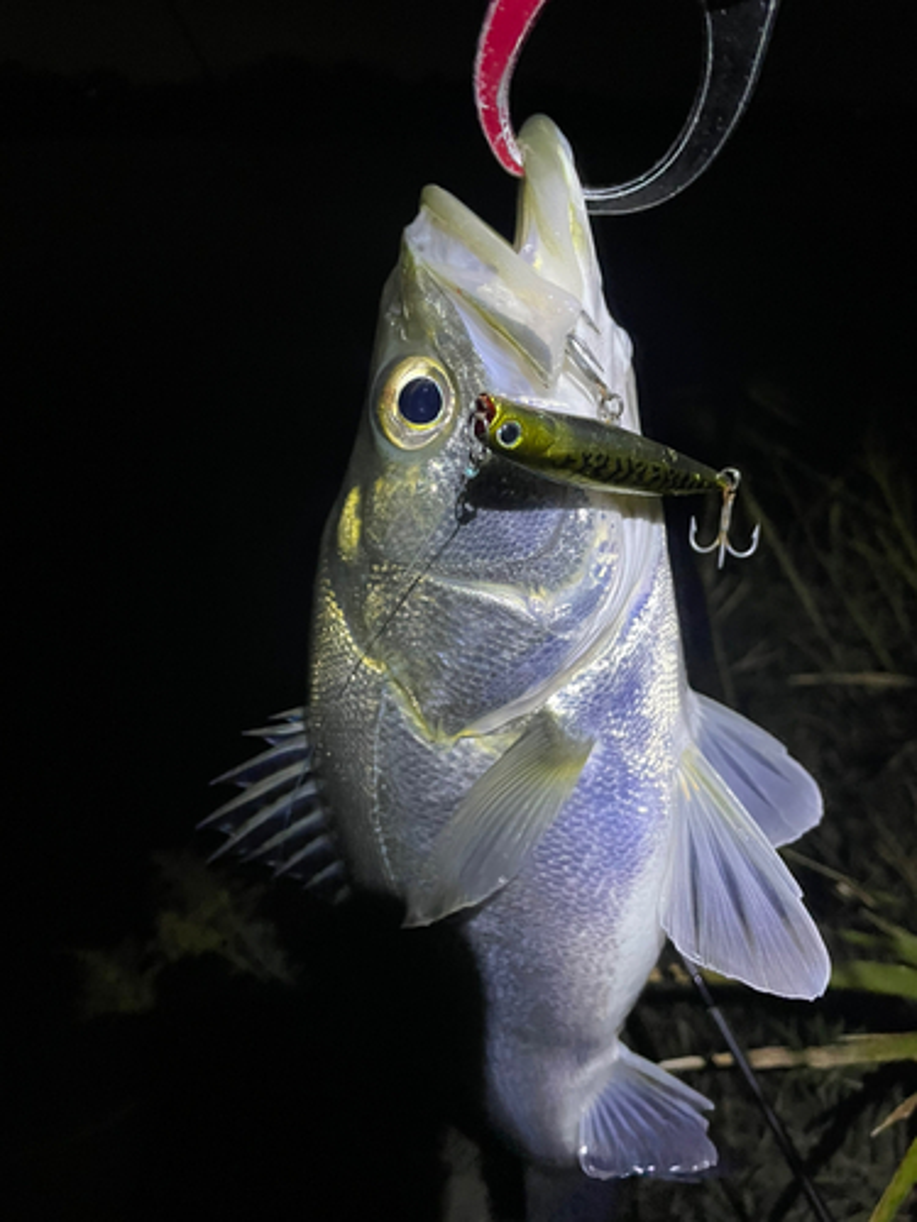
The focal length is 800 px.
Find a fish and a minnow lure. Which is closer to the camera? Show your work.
Fish: at (531, 702), depth ≈ 28.4 cm
Minnow lure: at (605, 460), depth ≈ 21.9 cm
Comparison: 21.9 < 28.4
Closer: minnow lure
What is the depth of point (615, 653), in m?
0.286
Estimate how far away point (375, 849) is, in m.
0.311
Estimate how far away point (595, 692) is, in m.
0.286
